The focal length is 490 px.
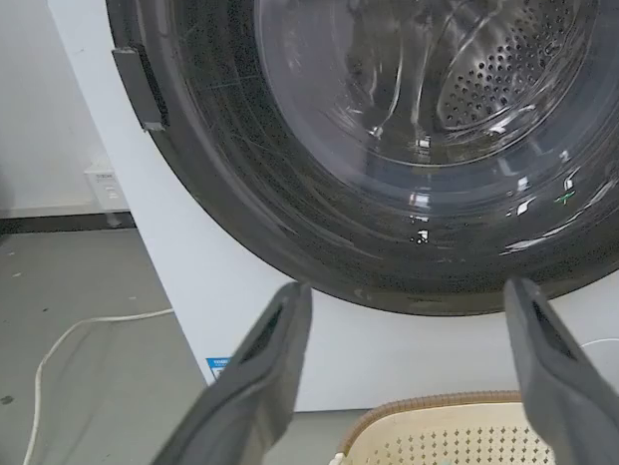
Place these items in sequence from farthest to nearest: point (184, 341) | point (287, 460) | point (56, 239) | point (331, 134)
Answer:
point (56, 239) → point (184, 341) → point (287, 460) → point (331, 134)

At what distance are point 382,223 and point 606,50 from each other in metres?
0.248

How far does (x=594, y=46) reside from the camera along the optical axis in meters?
0.389

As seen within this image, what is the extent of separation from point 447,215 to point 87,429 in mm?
617

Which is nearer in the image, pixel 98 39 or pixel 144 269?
pixel 98 39

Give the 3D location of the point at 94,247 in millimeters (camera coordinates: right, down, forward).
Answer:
(-471, 39, 1211)

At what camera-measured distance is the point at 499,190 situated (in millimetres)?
448

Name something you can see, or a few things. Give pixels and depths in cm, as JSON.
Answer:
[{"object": "door", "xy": [435, 69], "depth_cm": 43.3}]

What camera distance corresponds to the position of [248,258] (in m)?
0.522

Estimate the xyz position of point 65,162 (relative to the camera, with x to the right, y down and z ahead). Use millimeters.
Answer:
(-511, -147, 1180)

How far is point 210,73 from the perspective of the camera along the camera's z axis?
416mm

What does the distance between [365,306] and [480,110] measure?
222 millimetres

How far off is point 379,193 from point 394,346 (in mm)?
194

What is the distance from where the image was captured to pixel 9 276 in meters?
1.164

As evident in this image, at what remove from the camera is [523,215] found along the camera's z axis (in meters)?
0.419

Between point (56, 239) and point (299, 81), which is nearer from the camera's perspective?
point (299, 81)

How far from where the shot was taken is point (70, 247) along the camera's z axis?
4.037 ft

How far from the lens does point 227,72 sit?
42.1 centimetres
